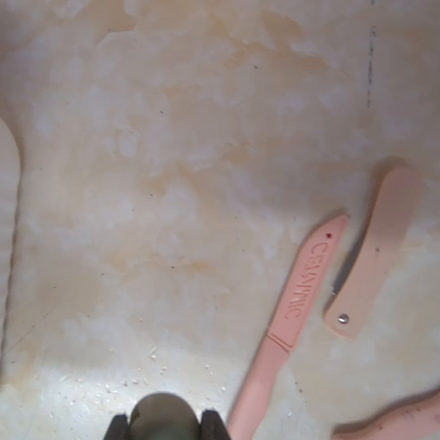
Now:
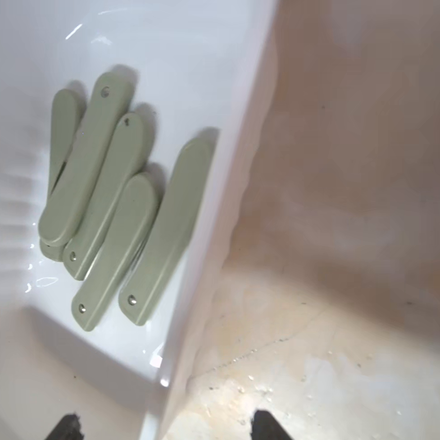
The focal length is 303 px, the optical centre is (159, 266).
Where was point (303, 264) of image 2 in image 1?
[50, 262]
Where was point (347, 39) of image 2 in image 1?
[46, 130]
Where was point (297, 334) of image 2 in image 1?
[56, 307]
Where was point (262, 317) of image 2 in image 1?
[34, 302]
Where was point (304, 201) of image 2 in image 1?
[43, 224]
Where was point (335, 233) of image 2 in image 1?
[62, 240]
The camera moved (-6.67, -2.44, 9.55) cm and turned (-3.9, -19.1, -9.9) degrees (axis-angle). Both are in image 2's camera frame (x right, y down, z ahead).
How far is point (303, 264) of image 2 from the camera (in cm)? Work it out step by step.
Match in image 1: (50, 262)
Lens distortion: small
With the camera's turn undone = (50, 262) rotated by (3.9, 19.1, 9.9) degrees = (159, 233)
Disparity in x = 159 − 303 = -144 px
Pixels from centre = 159 − 159 = 0 px
Depth = (focal length × move right − pixels from centre × move ahead) ÷ disparity = (303 × (-6.67) − 0 × 9.55) ÷ (-144) = (-2021.01 − 0) ÷ (-144) = -2021.01 ÷ (-144) = 14.0 cm
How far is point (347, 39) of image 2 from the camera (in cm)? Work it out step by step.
Match in image 1: (46, 130)
Lens distortion: small, but non-square pixels can throw off triangulation
Estimated depth ≈ 12.4 cm
